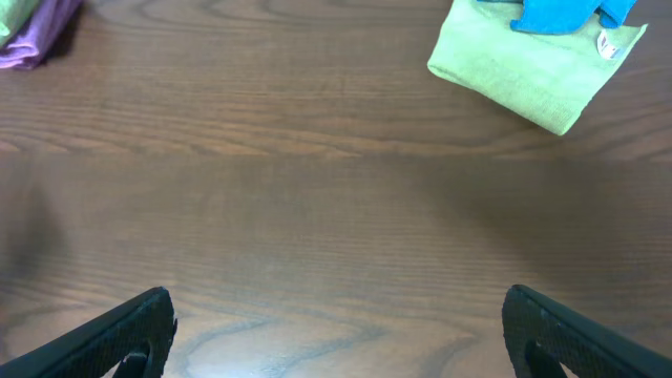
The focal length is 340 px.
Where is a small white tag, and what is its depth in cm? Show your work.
Position in the image: (610, 53)
Edges: (598, 37), (614, 58)
Span in the image = √((614 - 598)² + (58 - 37)²) = 26 px
Physical span ≈ 3.0 cm
Distance from the camera = focal length × physical span / span in the image = 340 × 3.0 / 26 = 39.2 cm
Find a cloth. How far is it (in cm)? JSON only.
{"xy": [22, 54], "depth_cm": 45.7}
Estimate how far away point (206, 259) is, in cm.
35.9
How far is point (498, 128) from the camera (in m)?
0.376
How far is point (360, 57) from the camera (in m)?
0.435
